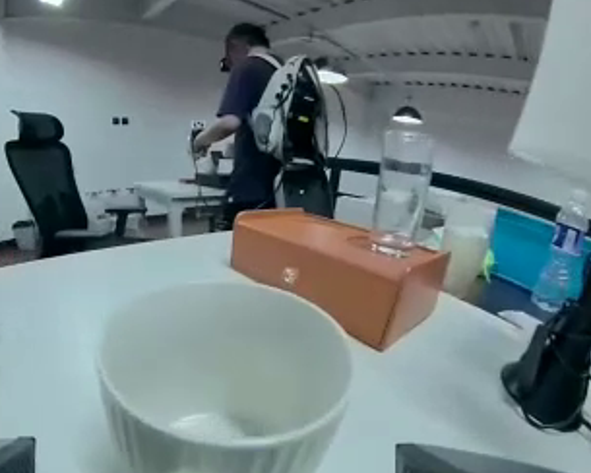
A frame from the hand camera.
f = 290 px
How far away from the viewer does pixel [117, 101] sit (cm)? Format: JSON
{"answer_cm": 306.7}
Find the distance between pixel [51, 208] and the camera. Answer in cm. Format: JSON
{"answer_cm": 105.2}
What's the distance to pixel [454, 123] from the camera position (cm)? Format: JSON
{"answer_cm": 550.7}
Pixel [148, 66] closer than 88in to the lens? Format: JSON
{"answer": false}
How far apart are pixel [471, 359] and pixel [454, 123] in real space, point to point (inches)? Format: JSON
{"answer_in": 250.3}
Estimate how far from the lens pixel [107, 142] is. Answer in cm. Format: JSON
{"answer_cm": 305.1}
